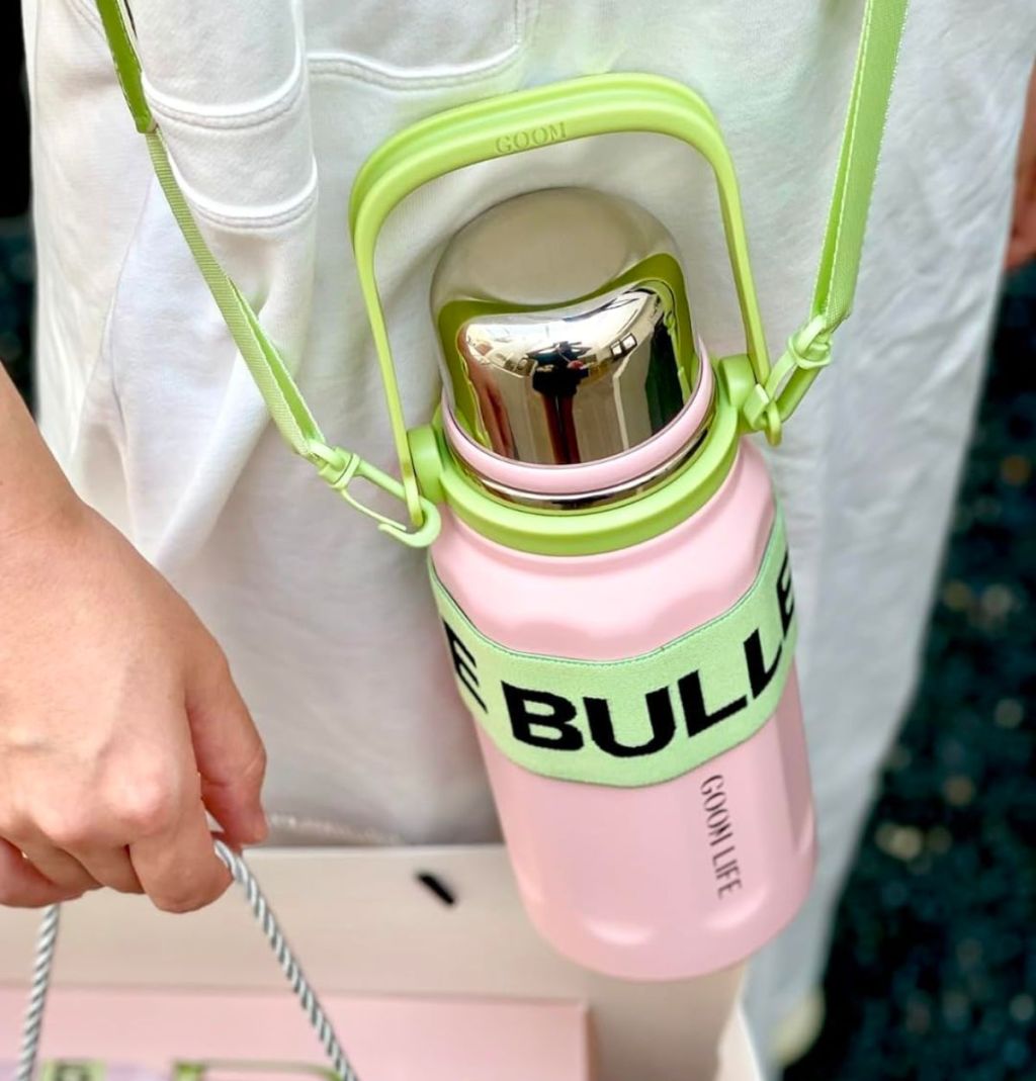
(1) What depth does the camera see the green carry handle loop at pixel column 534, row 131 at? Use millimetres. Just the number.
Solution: 538
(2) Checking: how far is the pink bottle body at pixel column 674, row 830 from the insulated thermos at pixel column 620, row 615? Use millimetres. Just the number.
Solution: 83
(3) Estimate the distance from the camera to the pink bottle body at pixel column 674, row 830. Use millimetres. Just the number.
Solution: 623
